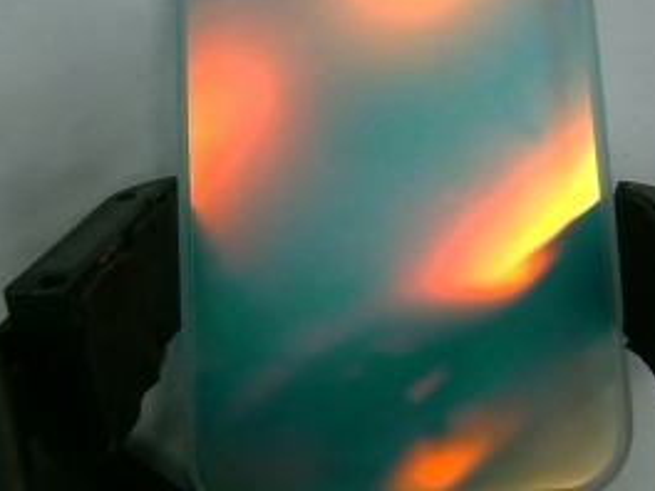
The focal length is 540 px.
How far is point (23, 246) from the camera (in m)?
0.10
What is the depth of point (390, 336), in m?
0.08
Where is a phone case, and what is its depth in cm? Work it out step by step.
Position in the image: (400, 326)
Opposite edges: (188, 195), (610, 189)
Size in pixels = √((610 - 188)² + (195 - 189)²) = 422 px
Real size ≈ 6.7 cm
Distance from the camera = focal length × real size / size in pixels = 540 × 6.7 / 422 = 8.6 cm
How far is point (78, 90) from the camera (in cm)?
10.0
